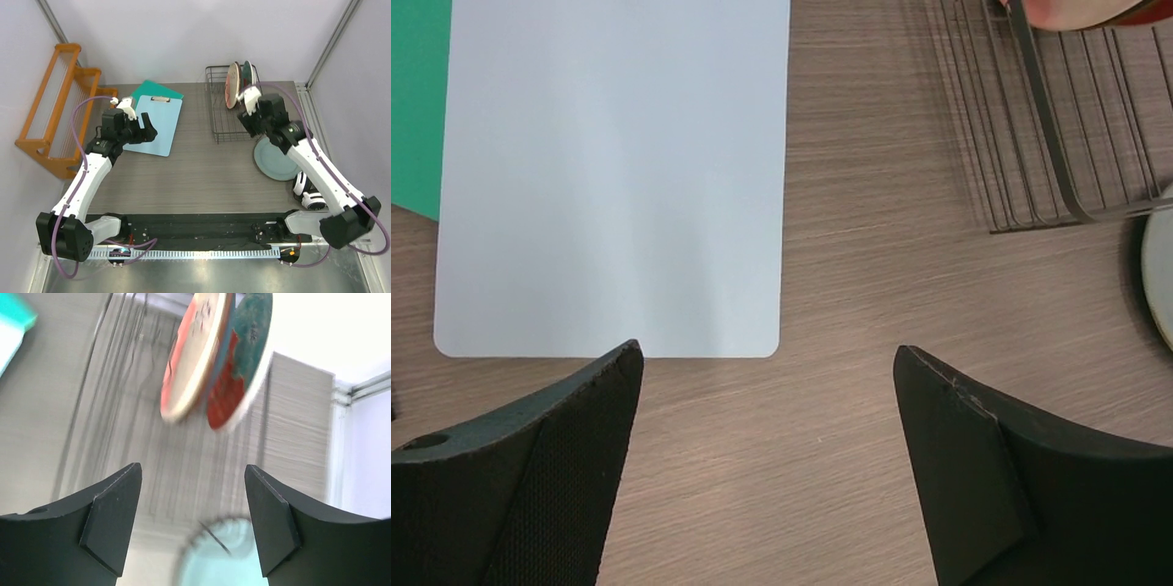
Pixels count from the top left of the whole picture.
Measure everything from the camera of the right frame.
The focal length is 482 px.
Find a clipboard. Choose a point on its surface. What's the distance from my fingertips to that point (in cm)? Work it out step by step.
Where the fingertips would meet: pixel (772, 354), depth: about 14.9 cm
Clipboard: pixel (612, 171), depth: about 32.2 cm
Forward = object depth - fingertip depth = 32.2 - 14.9 = 17.3 cm
Right of the fingertips: about -11.1 cm
Down from the fingertips: about -10.2 cm
Total distance = sqrt(forward^2 + right^2 + down^2) = sqrt(17.3^2 + (-11.1)^2 + (-10.2)^2) = 22.9 cm
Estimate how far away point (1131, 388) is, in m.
0.47
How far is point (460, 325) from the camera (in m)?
0.29
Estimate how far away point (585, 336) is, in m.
0.31
